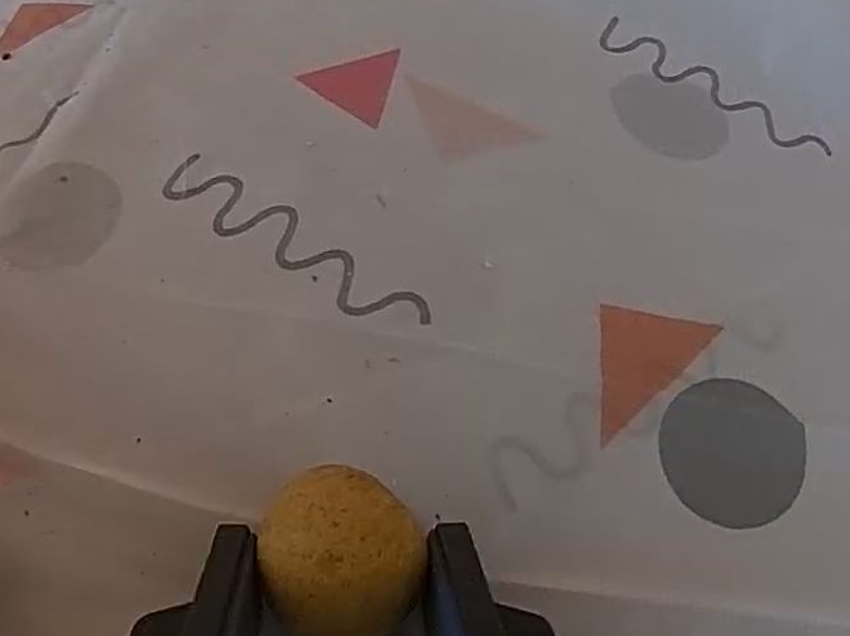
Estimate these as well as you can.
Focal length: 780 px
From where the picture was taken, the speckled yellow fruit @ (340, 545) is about 11 centimeters away.
